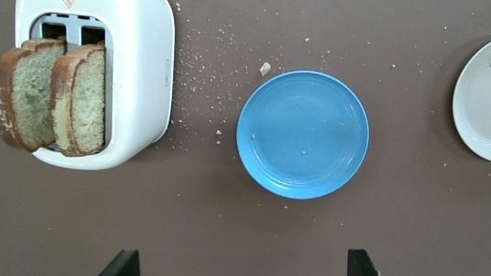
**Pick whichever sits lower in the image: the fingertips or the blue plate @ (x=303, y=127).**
the fingertips

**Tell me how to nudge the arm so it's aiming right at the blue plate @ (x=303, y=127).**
right by 6.6 centimeters, up by 2.4 centimeters

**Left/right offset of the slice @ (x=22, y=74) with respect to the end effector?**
left by 21.5 centimeters

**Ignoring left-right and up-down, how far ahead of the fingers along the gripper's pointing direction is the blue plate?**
38.3 centimeters

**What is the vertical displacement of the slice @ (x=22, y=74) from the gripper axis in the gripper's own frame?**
up by 9.4 centimeters

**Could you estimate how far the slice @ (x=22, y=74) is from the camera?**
32.1 centimeters

